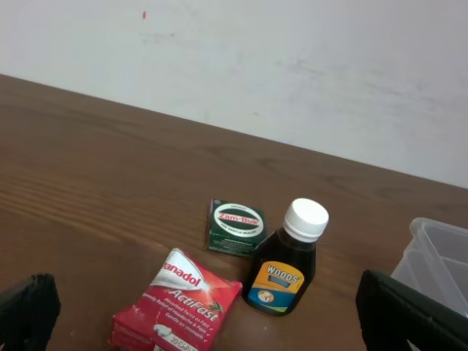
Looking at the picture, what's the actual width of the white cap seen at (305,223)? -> approx. 0.028 m
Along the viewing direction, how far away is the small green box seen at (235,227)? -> approx. 0.337 m
